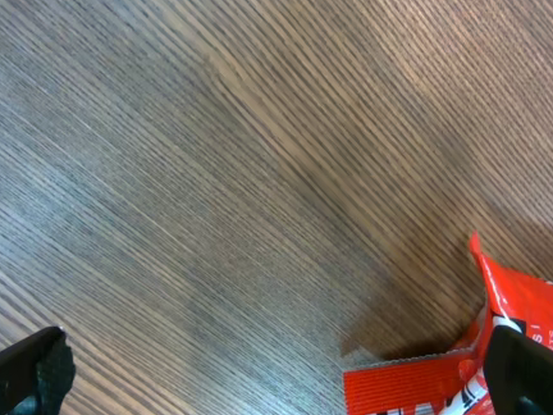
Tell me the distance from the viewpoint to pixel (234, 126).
16.3 centimeters

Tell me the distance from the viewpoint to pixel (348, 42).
15.4 centimeters

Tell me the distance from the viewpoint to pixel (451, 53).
15.6 centimeters

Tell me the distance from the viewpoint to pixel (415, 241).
18.0 centimeters

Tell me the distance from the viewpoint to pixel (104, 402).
20.5 centimeters

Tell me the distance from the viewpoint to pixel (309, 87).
15.9 centimeters

